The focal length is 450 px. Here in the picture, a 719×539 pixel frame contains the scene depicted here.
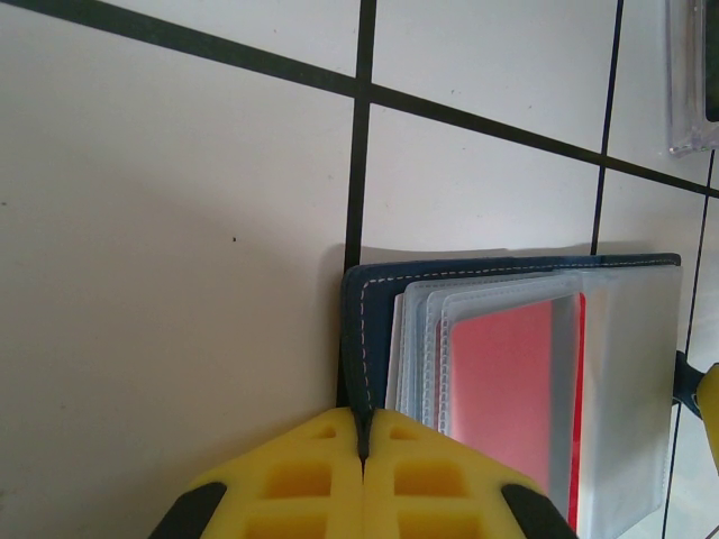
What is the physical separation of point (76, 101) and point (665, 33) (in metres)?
0.20

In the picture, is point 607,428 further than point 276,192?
Yes

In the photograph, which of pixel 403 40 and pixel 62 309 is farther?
pixel 403 40

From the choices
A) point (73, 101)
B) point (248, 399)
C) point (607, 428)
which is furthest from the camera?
point (607, 428)

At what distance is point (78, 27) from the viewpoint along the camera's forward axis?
6.1 cm

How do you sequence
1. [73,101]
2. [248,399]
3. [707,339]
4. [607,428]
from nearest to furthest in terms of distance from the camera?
[73,101], [248,399], [607,428], [707,339]

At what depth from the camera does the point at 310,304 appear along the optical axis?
8.8cm

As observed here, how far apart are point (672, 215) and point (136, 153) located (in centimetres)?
20.4

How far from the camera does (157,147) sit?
2.71 inches

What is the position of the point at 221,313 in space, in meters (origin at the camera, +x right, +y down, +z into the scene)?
(-0.024, 0.007, 0.078)

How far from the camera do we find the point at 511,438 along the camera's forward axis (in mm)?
113

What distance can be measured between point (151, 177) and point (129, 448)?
1.72 inches

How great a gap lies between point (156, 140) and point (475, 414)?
88mm

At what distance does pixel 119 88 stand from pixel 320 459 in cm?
6.5

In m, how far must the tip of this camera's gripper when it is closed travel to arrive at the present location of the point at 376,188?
0.05

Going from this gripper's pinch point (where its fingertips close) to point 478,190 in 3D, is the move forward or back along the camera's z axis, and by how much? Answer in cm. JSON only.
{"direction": "forward", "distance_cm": 1.9}

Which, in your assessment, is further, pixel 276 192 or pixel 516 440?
pixel 516 440

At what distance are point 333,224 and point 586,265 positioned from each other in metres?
0.09

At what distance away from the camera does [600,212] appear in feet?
0.49

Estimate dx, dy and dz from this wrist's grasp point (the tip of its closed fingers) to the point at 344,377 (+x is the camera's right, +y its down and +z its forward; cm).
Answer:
(-0.4, -1.2, 0.1)

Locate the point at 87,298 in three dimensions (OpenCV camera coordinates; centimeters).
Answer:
(-4.0, 0.4, 6.6)

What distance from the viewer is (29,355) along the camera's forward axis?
6.2 centimetres

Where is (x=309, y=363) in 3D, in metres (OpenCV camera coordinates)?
(-0.010, 0.018, 0.089)

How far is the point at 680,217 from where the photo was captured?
0.624ft

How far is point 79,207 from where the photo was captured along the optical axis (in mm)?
64

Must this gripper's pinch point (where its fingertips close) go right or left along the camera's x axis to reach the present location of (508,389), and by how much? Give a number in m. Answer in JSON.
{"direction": "right", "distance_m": 0.036}

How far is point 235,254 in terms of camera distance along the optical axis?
7.8 centimetres
